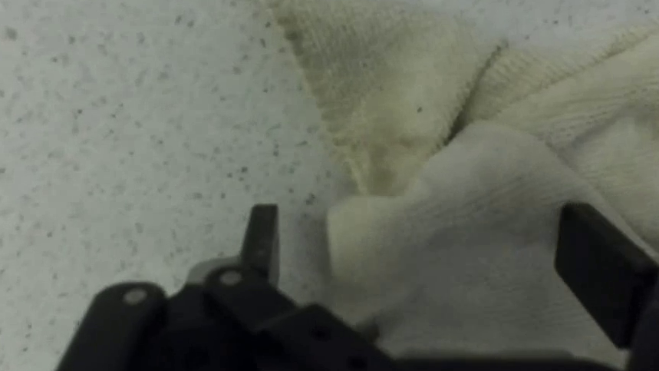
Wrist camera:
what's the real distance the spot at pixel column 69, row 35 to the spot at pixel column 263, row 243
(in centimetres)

8.4 centimetres.

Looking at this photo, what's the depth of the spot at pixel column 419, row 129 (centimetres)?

16.9 centimetres.

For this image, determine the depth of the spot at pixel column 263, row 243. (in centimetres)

13.5 centimetres.

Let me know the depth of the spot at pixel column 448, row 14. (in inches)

6.8 inches.

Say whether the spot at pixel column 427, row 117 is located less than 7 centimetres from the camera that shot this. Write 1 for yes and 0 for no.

0

